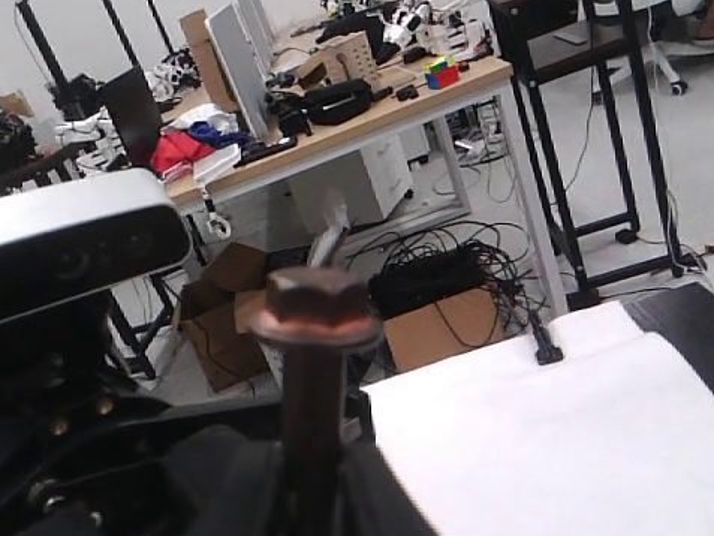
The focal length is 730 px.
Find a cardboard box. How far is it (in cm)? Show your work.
Location: (458, 324)
Edges: (391, 346), (495, 312)
Size in pixels = √((495 − 391)² + (346 − 312)²) = 109 px
Actual size ≈ 29.2 cm
Distance = focal length × actual size / size in pixels = 730 × 29.2 / 109 = 195.6 cm
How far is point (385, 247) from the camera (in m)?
2.977
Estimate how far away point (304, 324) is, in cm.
10.2
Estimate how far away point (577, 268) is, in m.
2.101
